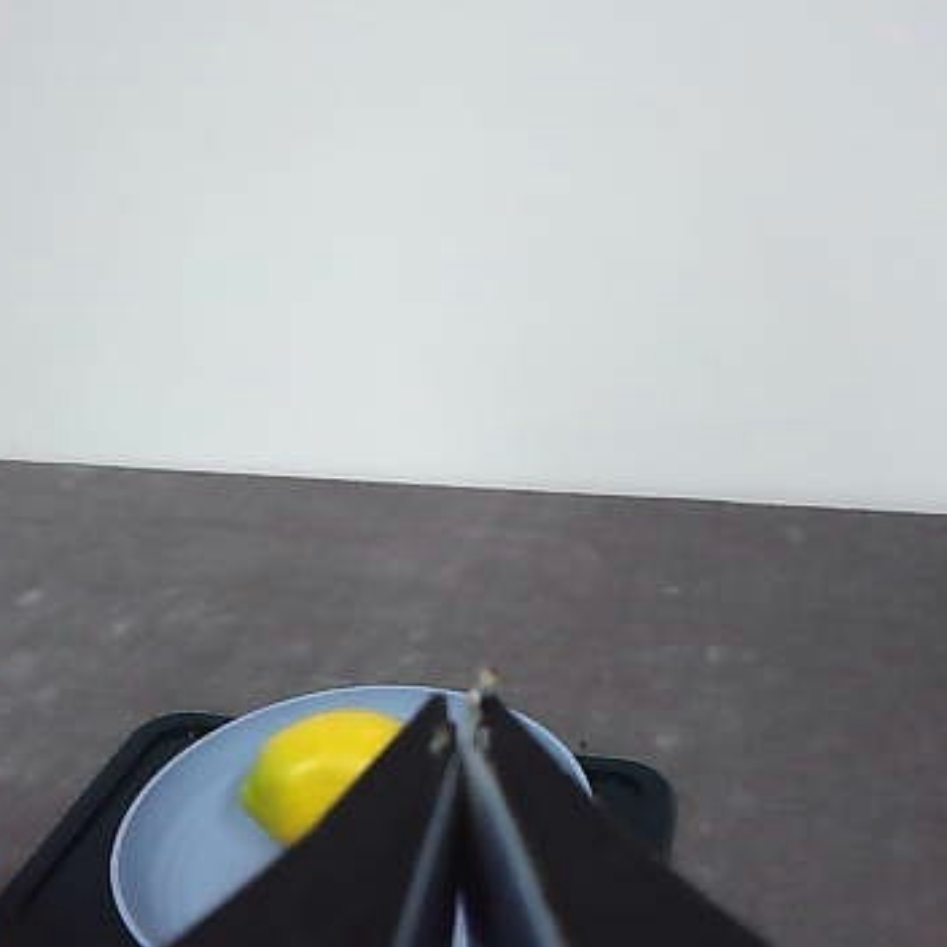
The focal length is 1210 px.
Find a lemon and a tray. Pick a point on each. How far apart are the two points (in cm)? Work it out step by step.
Lemon: pixel (308, 765), depth ≈ 48.7 cm
Tray: pixel (55, 905), depth ≈ 50.6 cm
Offset across the image ≈ 12.4 cm
Depth offset = 50.6 − 48.7 = 1.9 cm
Distance = √(offset across the image² + depth offset²) = √(12.4² + 1.9²) = 12.5 cm
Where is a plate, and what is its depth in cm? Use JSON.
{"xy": [186, 846], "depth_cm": 51.6}
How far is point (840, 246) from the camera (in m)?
0.74
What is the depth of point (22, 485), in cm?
90.5
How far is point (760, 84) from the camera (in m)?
0.71
